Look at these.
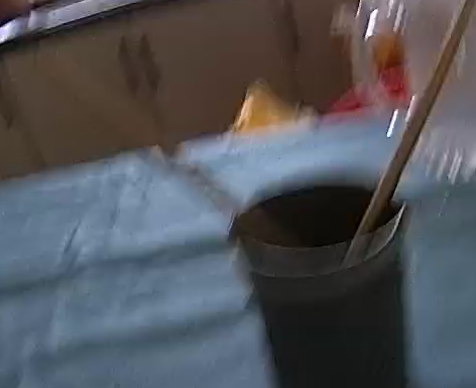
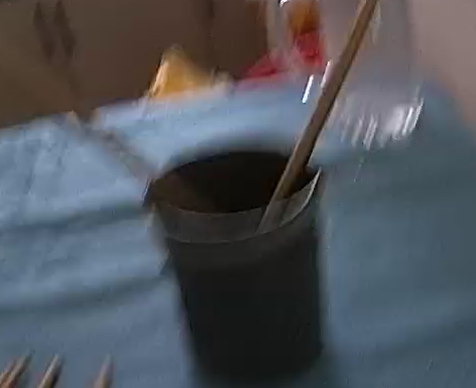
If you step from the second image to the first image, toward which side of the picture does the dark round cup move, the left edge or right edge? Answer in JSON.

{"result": "right edge"}

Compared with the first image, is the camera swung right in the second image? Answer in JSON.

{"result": "yes"}

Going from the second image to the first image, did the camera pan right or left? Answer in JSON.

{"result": "left"}

